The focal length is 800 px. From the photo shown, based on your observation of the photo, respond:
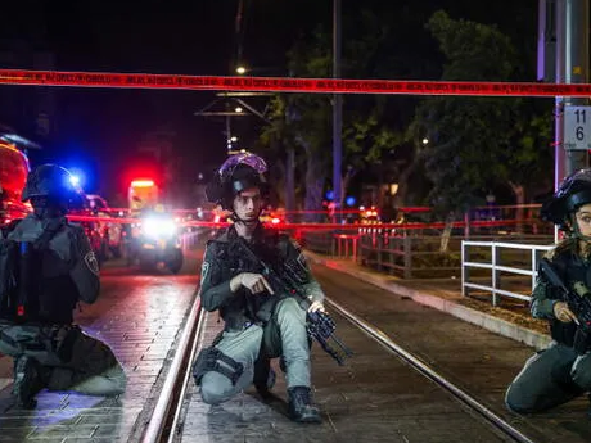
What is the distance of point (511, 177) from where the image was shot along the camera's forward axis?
33.2m

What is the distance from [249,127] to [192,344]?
36.9m

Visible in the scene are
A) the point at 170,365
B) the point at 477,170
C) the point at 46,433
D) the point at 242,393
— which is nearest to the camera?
the point at 46,433

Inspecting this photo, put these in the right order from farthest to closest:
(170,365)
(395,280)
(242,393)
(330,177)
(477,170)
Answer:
(330,177)
(477,170)
(395,280)
(170,365)
(242,393)

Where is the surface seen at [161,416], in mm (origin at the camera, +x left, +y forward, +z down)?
(943, 5642, 1373)

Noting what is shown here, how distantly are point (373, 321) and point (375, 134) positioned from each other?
2549 centimetres

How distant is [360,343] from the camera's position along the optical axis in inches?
365

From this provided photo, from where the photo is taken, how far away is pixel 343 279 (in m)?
19.0

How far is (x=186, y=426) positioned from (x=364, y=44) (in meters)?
28.6

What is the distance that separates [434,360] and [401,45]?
82.6 feet

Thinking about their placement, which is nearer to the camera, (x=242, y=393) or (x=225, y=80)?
(x=242, y=393)

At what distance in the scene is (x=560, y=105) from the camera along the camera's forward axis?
387 inches

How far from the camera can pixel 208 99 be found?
42576mm

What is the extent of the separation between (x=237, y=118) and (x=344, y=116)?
12.1m

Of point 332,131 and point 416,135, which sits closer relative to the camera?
point 416,135

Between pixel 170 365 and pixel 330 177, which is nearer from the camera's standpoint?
pixel 170 365

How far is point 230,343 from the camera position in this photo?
224 inches

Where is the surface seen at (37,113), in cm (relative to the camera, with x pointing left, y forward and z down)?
(1338, 4189, -561)

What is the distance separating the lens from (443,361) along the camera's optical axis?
8.04 m

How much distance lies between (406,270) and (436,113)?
213 inches

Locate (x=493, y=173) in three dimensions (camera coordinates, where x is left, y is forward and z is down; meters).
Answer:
(-5.27, 21.08, -1.26)

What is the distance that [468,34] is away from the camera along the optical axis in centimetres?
2051

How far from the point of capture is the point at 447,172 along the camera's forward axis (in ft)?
67.3
